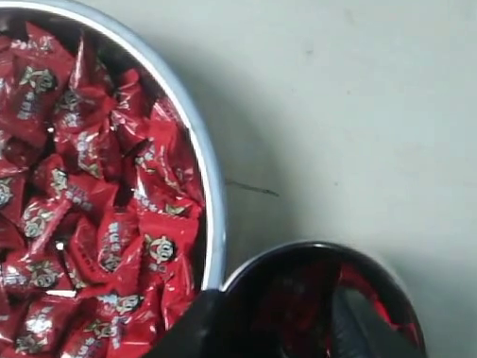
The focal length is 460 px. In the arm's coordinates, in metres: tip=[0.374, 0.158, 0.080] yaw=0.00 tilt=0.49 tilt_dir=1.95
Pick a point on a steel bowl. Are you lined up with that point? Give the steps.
Steel bowl: at (5, 9)
Going straight down, the gripper lands at: (317, 285)
Error right in the picture ~ -0.144 m
Error up in the picture ~ 0.127 m
Picture right, in the arm's axes = (cos(yaw), sin(yaw)) = (cos(0.00), sin(0.00)) = (1.000, 0.000)
Picture up, in the arm's axes = (-sin(yaw), cos(yaw)) = (0.000, 1.000)
Move = error right * picture right + error up * picture up = -0.144 * (1.000, 0.000) + 0.127 * (0.000, 1.000) = (-0.144, 0.127) m
Goal = tip + move = (0.374, 0.158) + (-0.144, 0.127) = (0.230, 0.285) m
Length of the move = sqrt((-0.144)**2 + 0.127**2) = 0.192 m
Lined up (within 0.02 m)? 0.192 >= 0.02, so no
